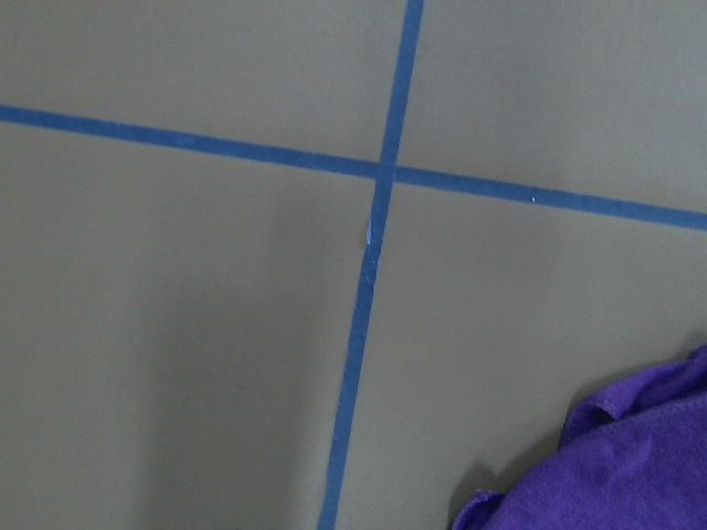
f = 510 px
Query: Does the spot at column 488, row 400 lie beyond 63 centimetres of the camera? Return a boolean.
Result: False
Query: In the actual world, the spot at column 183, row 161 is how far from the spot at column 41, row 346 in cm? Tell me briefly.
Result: Just about 13.7 centimetres.
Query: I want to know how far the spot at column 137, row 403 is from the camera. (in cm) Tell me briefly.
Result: About 29.9 centimetres.
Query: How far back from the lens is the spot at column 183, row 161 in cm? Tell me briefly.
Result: 30.2 centimetres.
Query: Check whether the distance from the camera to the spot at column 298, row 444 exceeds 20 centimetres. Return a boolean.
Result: True
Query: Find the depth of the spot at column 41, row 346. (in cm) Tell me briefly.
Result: The depth is 30.0 centimetres.
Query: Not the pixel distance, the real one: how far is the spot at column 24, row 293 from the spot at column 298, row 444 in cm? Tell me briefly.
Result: My estimate is 18.5 centimetres.
